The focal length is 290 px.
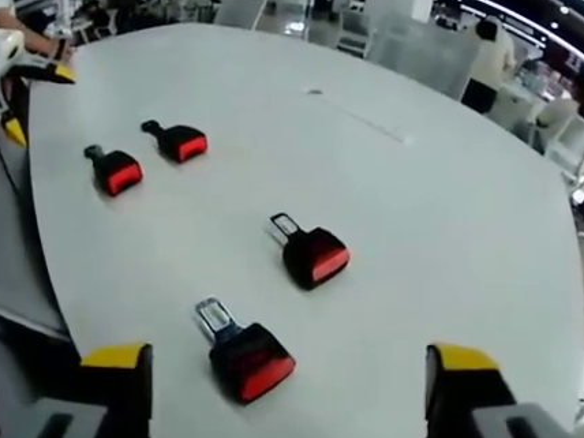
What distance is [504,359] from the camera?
22.4cm

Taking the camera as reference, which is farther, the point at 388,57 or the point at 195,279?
the point at 388,57

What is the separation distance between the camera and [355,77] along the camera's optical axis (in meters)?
0.805

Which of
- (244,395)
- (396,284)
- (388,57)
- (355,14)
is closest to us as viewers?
(244,395)

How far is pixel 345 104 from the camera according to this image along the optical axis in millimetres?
610

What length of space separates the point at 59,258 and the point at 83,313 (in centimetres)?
7.9

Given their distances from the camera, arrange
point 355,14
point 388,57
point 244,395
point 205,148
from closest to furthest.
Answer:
point 244,395
point 205,148
point 388,57
point 355,14

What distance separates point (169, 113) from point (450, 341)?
0.549 meters

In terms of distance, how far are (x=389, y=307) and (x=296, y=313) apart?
0.092 meters

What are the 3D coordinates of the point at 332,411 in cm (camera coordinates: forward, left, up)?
(18.5, -3.3, -14.7)

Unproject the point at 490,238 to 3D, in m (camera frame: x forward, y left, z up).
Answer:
(0.360, -0.299, -0.028)

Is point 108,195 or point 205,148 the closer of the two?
point 108,195

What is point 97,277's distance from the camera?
22.9cm

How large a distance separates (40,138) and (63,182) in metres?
0.209

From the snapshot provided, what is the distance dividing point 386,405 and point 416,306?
0.356 feet

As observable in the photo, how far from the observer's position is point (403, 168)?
0.444 m

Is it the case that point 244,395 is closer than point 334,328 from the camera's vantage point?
Yes

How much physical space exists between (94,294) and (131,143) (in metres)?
0.267

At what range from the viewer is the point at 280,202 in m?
0.341

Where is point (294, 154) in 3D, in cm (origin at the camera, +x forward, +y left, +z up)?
(42.1, -0.4, 9.5)

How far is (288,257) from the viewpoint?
0.268 meters

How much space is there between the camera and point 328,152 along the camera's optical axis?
1.448 feet

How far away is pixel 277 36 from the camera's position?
47.38 inches
